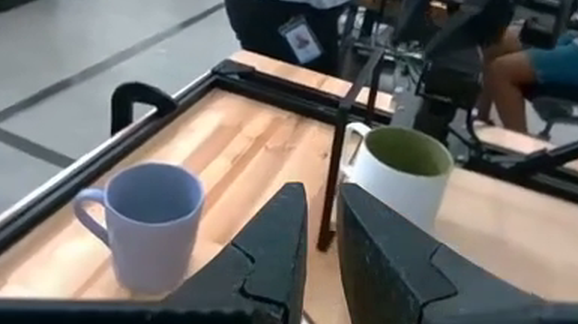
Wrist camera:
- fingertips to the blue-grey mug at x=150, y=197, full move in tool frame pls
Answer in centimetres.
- 14.0 cm to the left, then 17.7 cm down, then 32.4 cm forward.
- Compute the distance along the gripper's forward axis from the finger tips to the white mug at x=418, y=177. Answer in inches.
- 12.6 in.
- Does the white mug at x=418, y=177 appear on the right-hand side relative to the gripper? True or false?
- True.
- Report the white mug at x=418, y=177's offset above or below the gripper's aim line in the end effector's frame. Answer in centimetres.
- 15.3 cm down.
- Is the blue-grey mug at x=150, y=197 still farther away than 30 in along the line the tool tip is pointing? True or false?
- False.
